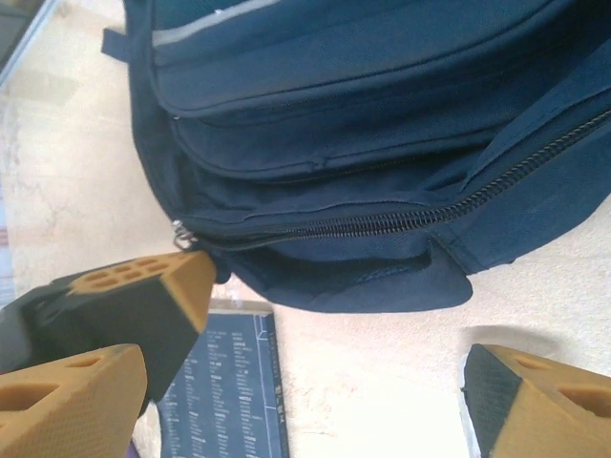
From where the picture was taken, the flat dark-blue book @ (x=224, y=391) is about 28.9 cm away.
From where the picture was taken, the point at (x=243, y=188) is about 21.0 cm away.
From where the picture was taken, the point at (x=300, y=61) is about 16.8 cm away.
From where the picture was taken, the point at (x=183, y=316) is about 17.2 cm away.
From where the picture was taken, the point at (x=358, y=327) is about 22.9 cm away.
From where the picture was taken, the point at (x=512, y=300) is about 17.8 cm away.
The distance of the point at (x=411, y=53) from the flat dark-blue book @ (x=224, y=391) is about 26.4 cm.
